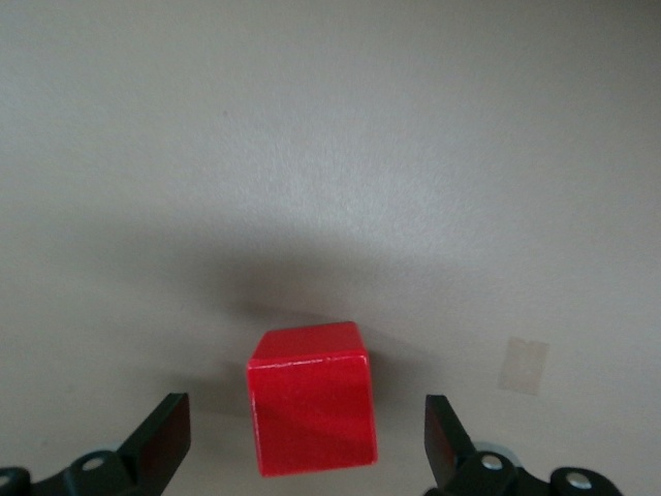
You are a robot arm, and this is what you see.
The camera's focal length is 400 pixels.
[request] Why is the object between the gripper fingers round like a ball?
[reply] It isn't round; it is a block with flat faces and straight edges.
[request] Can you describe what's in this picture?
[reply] A shiny red block sits on a plain pale surface between two black gripper fingers, with a faint beige square patch off to the right.
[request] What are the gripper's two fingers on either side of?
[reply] They are on either side of a red block.
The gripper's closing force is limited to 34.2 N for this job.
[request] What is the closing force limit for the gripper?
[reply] The closing force limit is 34.2 N.
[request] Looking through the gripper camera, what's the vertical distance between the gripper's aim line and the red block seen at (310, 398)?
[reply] up: 0.1 inches
